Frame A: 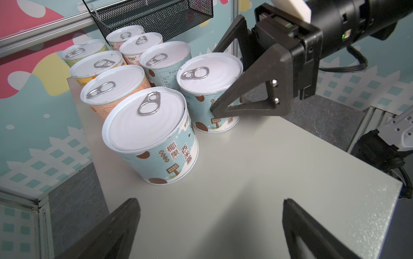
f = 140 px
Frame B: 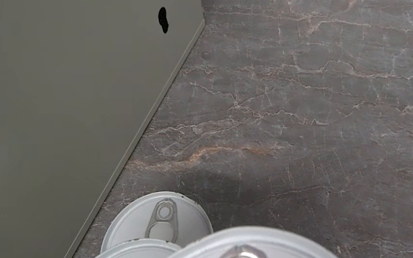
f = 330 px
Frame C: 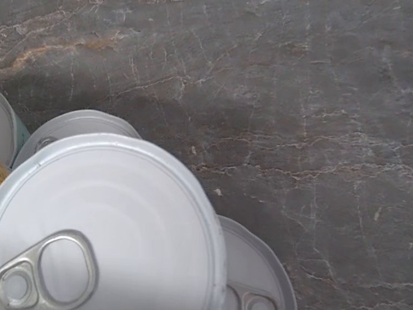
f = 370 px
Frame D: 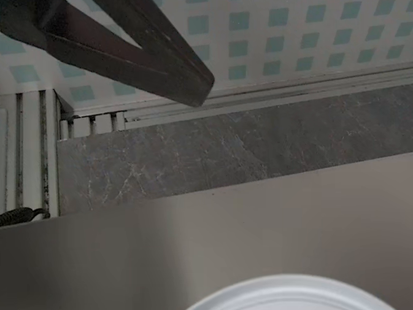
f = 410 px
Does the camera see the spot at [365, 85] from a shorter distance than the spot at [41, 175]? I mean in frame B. no
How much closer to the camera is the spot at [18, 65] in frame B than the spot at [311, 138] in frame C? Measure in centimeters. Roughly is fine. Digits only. 6
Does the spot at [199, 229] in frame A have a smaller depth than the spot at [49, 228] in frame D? yes
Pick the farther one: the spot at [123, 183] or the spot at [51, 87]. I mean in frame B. spot at [123, 183]
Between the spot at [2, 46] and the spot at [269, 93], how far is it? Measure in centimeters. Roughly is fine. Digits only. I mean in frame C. 20
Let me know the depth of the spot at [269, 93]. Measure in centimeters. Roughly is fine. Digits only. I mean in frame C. 27
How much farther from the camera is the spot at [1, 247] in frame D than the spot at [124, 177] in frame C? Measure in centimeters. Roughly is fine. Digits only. 6
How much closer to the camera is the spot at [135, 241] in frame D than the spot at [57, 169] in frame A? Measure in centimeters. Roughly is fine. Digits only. 42
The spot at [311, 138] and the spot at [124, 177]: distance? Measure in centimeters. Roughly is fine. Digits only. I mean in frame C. 17
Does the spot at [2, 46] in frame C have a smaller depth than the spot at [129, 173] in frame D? yes
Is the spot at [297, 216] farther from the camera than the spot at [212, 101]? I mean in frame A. no
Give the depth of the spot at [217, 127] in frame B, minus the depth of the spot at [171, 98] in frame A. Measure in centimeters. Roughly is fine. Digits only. 18
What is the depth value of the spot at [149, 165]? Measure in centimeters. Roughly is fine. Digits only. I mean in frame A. 12
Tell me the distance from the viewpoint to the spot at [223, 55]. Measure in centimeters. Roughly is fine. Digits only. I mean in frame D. 67
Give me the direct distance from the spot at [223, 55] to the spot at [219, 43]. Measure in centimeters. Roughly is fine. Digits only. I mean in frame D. 3
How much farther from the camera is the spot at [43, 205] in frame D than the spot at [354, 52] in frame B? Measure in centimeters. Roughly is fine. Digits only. 23
